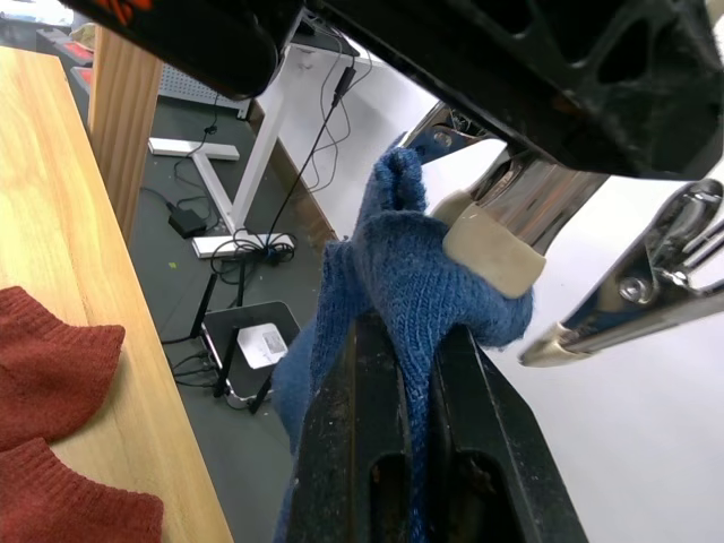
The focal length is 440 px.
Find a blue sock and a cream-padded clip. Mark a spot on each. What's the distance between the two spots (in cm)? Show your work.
Blue sock: at (390, 284), depth ≈ 8.0 cm
Cream-padded clip: at (498, 242), depth ≈ 8.5 cm
Gap across the image ≈ 2.3 cm
Depth gap = 8.5 - 8.0 = 0.5 cm
Distance = √(gap across the image² + depth gap²) = √(2.3² + 0.5²) = 2.4 cm
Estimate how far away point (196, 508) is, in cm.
21.4
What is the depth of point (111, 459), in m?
0.212
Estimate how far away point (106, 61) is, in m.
0.351
